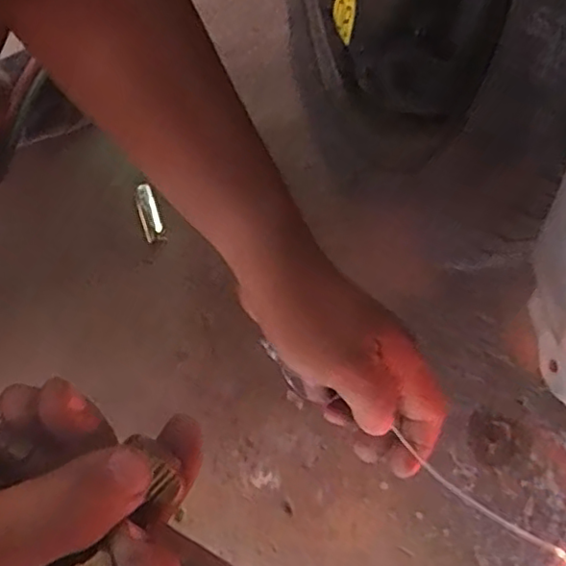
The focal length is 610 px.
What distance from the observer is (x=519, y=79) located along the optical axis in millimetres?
379

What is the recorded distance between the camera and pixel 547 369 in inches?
14.76

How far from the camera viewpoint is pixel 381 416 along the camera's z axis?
34.2 centimetres

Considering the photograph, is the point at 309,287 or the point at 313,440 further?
the point at 313,440

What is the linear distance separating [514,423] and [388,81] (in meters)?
0.410

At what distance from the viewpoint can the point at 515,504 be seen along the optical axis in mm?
701

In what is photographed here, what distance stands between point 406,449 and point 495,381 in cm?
42.5

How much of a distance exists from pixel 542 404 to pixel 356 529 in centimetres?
25.9

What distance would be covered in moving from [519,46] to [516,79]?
0.019 meters

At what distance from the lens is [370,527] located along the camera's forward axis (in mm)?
671

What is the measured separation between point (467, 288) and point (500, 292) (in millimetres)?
38

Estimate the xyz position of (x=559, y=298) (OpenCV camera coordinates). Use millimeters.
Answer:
(128, 8, 299)

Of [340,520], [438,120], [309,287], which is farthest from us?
[340,520]

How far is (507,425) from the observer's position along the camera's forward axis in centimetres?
72.0

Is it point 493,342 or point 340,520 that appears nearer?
point 340,520

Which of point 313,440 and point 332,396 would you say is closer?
point 332,396

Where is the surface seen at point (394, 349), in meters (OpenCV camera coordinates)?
(0.058, 0.036, 0.331)

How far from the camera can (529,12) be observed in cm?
35.5

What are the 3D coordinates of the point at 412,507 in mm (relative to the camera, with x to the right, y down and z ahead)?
(139, 246, 679)

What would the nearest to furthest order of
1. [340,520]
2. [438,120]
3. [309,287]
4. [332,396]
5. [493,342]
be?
[309,287] → [332,396] → [438,120] → [340,520] → [493,342]

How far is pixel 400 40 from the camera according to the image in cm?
57.2

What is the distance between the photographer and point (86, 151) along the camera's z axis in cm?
84.9

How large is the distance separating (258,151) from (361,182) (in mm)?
358
